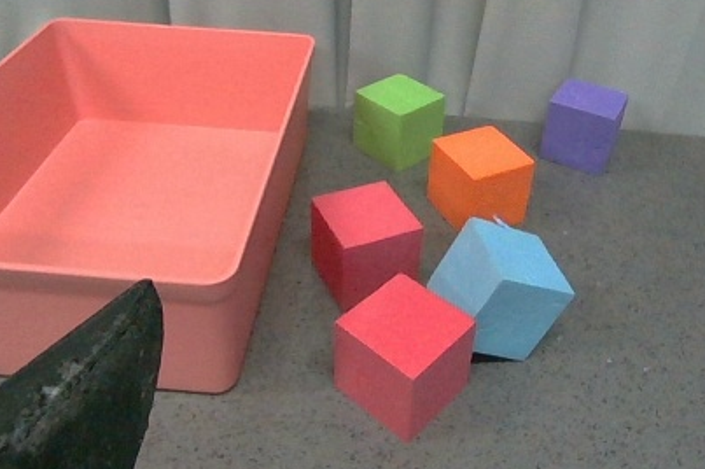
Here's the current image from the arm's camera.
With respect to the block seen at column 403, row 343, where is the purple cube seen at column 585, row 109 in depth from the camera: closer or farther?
farther
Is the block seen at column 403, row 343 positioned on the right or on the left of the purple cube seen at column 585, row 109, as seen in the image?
left
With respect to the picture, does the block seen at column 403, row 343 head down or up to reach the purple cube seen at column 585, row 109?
up
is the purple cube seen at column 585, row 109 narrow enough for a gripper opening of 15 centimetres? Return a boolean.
True
